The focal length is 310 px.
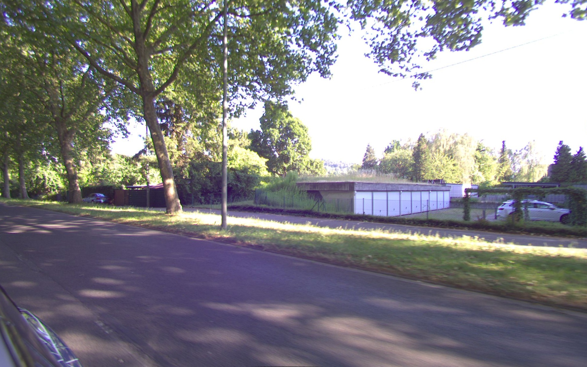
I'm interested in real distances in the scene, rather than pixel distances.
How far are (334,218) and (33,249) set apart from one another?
482 inches

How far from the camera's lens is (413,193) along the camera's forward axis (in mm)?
29515

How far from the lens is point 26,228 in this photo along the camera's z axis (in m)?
11.7

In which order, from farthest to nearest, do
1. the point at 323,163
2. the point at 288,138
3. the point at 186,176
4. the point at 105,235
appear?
the point at 323,163 → the point at 288,138 → the point at 186,176 → the point at 105,235

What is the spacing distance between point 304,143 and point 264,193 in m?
20.1

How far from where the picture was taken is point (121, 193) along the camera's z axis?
34.0 metres

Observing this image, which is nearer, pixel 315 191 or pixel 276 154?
pixel 315 191

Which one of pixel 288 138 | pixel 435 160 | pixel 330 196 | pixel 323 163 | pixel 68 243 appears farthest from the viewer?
pixel 435 160

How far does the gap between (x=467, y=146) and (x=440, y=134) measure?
7988 millimetres

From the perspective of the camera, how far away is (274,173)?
46.5 meters

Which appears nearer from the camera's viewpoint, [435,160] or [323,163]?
[323,163]

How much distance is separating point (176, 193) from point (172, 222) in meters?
3.44

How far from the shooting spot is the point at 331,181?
2436 centimetres

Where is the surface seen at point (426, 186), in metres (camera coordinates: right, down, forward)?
(14.30, 0.40, 31.86)

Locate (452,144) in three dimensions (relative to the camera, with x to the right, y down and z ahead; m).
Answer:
(36.60, -8.24, 68.40)

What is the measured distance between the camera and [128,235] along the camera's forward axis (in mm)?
9608

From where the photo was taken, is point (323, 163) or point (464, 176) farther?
point (464, 176)

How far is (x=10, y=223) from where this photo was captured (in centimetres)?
1354

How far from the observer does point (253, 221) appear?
44.7ft

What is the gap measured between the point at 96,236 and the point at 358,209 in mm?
16186

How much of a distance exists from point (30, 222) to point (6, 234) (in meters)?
4.48

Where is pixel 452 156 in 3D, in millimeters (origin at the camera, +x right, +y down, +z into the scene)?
(35969, -5554, 67316)

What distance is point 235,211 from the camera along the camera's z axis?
21.1 m
